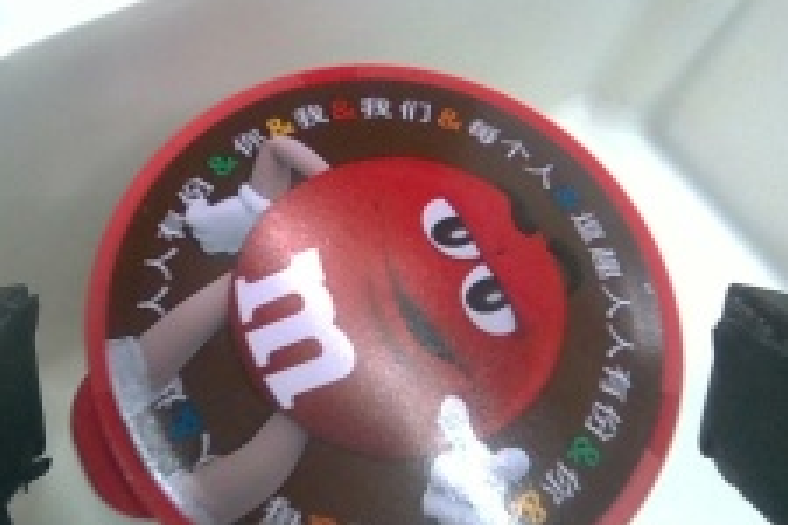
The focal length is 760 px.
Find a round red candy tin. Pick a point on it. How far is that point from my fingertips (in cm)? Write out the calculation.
Where the fingertips would meet: pixel (367, 320), depth ≈ 11.2 cm
Round red candy tin: pixel (383, 348), depth ≈ 7.7 cm
Forward = object depth − fingertip depth = 7.7 − 11.2 = -3.5 cm
Right of the fingertips ≈ -0.1 cm
Down from the fingertips ≈ 0.1 cm
Distance = √(forward² + right² + down²) = √((-3.5)² + (-0.1)² + 0.1²) = 3.5 cm
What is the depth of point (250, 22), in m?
0.102
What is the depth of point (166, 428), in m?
0.075
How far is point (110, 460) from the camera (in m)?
0.079
